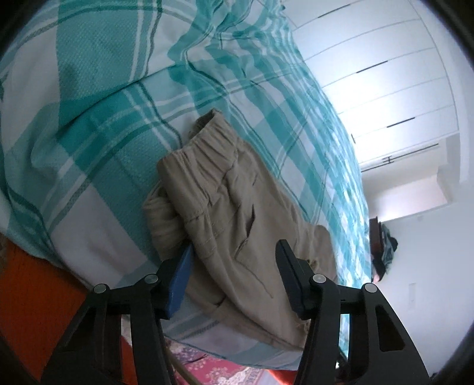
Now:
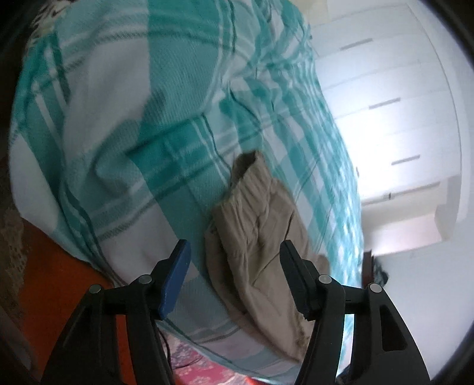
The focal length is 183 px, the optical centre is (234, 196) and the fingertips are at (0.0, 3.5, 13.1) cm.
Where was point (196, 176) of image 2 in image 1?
[125, 143]
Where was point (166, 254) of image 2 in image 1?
[110, 238]
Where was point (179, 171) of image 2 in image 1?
[106, 143]
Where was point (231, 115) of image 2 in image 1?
[185, 82]
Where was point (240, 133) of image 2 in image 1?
[198, 98]
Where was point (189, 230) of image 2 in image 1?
[127, 207]
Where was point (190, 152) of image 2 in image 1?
[118, 119]
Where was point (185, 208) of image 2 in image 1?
[118, 182]
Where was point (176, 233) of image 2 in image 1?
[115, 212]
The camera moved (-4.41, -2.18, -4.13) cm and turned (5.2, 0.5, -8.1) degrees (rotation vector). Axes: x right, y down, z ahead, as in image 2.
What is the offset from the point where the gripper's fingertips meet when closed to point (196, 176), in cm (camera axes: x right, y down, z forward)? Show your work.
Same point in image 1: (125, 143)
Lens distortion: too large to triangulate
Estimated depth ~ 17.3 cm
Right of the camera = (x - centre x) * depth / focal length = (196 - 234) * 17.3 / 183 = -3.6 cm
Down from the camera = (y - centre y) * depth / focal length = (176 - 196) * 17.3 / 183 = -1.9 cm
Offset = (right, down, depth) - fingertips = (-3.6, -1.9, 17.3) - (0.0, 3.5, 13.1) = (-3.6, -5.4, 4.2) cm
Between the fingers? no
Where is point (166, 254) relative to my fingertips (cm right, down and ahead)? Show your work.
Same point in image 1: (110, 238)
Lens distortion: too large to triangulate
Estimated depth ~ 14.2 cm
Right of the camera ~ -5.7 cm
Down from the camera ~ 4.9 cm
Offset = (right, down, depth) - fingertips = (-5.7, 4.9, 14.2) - (0.0, 3.5, 13.1) = (-5.7, 1.4, 1.1) cm
Between the fingers? no
